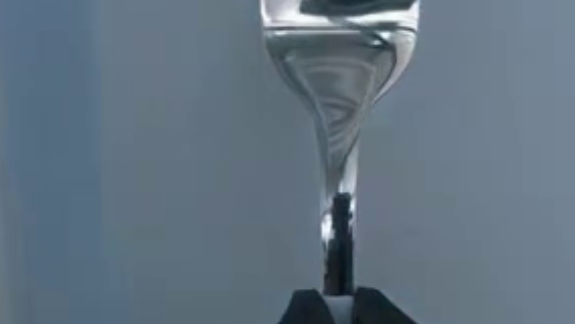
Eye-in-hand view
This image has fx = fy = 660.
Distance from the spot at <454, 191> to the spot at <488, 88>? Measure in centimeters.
approx. 2.3cm
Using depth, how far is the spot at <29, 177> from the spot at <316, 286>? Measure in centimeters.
approx. 6.2cm
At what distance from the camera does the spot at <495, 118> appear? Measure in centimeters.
approx. 14.2cm
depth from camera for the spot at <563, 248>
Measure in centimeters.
approx. 14.4cm
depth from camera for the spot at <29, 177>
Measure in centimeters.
approx. 12.8cm
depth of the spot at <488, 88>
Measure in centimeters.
approx. 14.1cm
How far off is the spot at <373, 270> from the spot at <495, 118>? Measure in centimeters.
approx. 4.1cm
